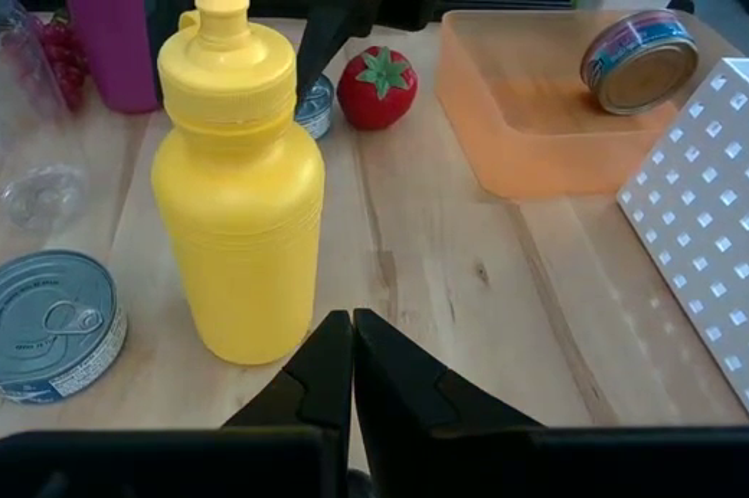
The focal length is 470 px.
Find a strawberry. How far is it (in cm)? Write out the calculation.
Location: (378, 85)
Edge pixels: (343, 110), (410, 66)
Apparent span = √((410 - 343)² + (110 - 66)²) = 80 px
Real span ≈ 6.5 cm
Distance from the camera = focal length × real span / apparent span = 470 × 6.5 / 80 = 38.2 cm
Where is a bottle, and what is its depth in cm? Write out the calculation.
Location: (236, 166)
Edge pixels: (151, 182), (323, 182)
Apparent span = 323 - 151 = 172 px
Real span ≈ 7.1 cm
Distance from the camera = focal length × real span / apparent span = 470 × 7.1 / 172 = 19.4 cm
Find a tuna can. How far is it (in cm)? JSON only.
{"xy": [313, 112], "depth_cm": 38.6}
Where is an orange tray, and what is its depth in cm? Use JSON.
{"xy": [546, 146], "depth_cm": 33.0}
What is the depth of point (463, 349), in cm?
29.1
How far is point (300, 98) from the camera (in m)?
0.223
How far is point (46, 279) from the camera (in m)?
0.273
